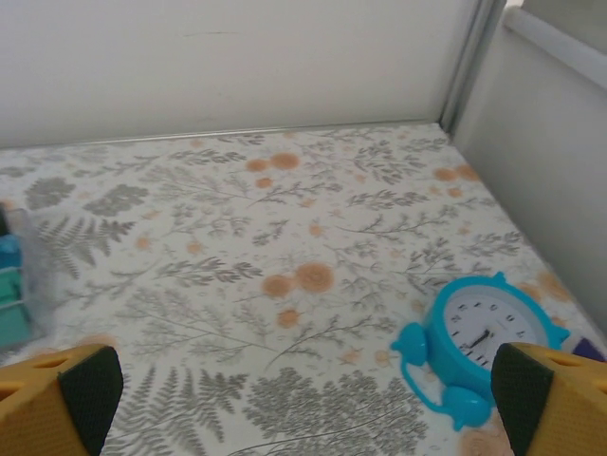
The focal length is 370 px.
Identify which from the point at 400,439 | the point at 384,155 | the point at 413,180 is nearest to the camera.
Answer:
the point at 400,439

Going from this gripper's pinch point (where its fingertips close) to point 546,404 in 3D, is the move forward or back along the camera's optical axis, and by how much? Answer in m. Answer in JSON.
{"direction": "back", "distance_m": 0.018}

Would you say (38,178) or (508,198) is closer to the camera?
(38,178)

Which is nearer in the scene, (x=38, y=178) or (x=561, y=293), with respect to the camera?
(x=561, y=293)

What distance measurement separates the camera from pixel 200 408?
0.981 ft

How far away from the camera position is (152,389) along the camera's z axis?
0.307m

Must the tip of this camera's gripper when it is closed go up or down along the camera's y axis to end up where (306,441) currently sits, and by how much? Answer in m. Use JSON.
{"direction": "down", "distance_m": 0.130}

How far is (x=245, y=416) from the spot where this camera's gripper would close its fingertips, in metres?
0.238

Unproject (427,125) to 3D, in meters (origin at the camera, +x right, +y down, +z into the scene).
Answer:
(0.201, -0.166, 0.611)

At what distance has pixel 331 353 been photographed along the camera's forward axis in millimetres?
335

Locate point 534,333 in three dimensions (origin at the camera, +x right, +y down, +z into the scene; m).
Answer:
(0.197, 0.091, 0.318)

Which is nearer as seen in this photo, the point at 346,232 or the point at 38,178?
the point at 346,232

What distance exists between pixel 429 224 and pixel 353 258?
0.113 m

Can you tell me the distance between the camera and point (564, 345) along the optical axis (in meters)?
0.323

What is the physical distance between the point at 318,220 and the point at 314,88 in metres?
0.270

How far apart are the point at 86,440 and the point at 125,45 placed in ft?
1.828

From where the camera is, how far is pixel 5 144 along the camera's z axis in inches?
22.76

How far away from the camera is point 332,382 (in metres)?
0.317

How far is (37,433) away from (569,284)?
23.81 inches

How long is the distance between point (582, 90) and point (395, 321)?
1.273 ft

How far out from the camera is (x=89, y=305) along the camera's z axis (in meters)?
0.359

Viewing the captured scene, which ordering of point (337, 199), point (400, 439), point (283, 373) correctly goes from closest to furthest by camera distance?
point (400, 439) < point (283, 373) < point (337, 199)

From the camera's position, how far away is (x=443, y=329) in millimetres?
311

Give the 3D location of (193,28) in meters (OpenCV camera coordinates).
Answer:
(-0.154, -0.273, 0.511)

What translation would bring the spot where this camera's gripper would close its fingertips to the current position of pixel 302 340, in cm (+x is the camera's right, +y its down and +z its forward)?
(-0.3, 7.0, 24.9)

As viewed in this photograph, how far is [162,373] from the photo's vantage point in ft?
1.038

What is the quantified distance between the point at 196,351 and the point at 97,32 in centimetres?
44.1
